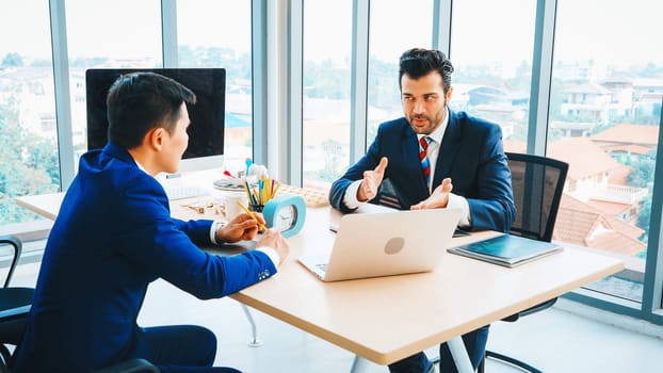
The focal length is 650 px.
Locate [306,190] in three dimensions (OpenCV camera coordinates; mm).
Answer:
(-100, 15, 2623)

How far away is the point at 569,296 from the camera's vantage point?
3.28 meters

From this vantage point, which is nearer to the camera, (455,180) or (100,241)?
(100,241)

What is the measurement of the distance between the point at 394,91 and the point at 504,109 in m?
0.81

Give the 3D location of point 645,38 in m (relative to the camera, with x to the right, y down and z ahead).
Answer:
(1.38, -0.65, 2.88)

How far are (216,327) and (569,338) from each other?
1611 mm

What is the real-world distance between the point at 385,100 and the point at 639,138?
1547mm

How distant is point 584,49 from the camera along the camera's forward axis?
3.08m

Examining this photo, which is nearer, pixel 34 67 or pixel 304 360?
pixel 304 360

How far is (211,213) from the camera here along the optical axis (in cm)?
227

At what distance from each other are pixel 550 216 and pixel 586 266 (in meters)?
0.53

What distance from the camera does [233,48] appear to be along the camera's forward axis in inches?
171

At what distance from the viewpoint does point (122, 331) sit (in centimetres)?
145

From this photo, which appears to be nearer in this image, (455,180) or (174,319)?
(455,180)

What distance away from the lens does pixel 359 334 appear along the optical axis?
1.24 meters

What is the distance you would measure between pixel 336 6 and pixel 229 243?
2.70 m

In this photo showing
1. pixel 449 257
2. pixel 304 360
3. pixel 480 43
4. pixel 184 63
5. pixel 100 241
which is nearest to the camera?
pixel 100 241

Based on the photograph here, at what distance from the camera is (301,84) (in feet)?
14.9

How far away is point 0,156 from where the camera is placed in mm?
3404

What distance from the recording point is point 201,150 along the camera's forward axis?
2684mm

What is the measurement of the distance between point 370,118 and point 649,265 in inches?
73.4

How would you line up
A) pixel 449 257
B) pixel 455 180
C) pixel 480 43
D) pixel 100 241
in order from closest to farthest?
pixel 100 241
pixel 449 257
pixel 455 180
pixel 480 43

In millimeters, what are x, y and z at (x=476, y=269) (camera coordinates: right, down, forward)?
(370, 210, 1663)
